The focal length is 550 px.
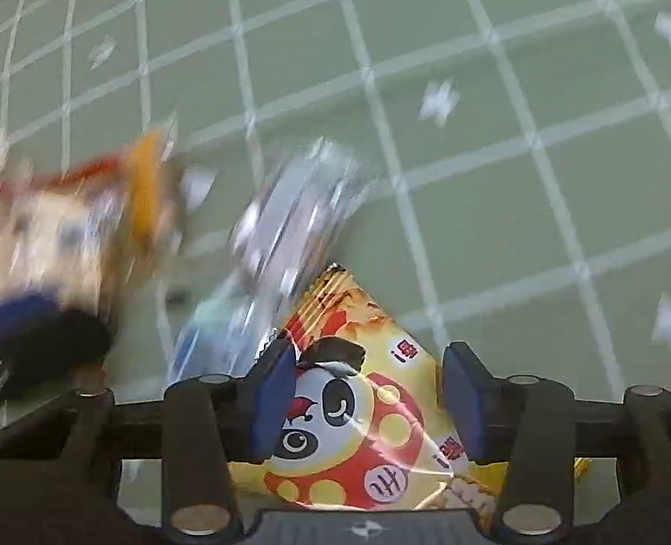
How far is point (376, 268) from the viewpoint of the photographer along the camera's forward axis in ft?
0.62

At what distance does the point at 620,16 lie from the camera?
180 millimetres

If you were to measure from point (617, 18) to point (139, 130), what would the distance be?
0.674 ft

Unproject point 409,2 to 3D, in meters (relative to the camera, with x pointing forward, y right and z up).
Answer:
(0.208, 0.029, 0.109)

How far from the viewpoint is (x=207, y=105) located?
8.89 inches

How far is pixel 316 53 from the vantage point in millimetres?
216

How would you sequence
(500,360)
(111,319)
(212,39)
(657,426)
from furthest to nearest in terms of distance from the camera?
1. (212,39)
2. (111,319)
3. (500,360)
4. (657,426)

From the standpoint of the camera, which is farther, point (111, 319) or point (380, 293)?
point (111, 319)

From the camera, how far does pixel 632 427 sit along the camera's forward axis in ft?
0.25

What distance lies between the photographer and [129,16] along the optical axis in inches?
10.02

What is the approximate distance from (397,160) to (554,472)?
0.14 m

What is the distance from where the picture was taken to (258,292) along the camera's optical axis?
19.0 cm

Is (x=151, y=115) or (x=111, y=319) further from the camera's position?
(x=151, y=115)

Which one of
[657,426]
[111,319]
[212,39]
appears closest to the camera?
[657,426]

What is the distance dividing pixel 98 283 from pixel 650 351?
19.6cm

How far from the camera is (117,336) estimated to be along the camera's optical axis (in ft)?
0.70

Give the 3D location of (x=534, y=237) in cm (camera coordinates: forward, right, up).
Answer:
(17.5, 6.5, 1.1)

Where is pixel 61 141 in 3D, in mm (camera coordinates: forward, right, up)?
(249, -136, 62)

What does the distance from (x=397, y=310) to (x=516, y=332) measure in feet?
0.13

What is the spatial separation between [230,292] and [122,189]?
65 mm

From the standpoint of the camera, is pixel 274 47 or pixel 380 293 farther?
pixel 274 47

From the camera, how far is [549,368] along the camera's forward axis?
0.17m

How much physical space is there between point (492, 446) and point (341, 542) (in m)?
0.04
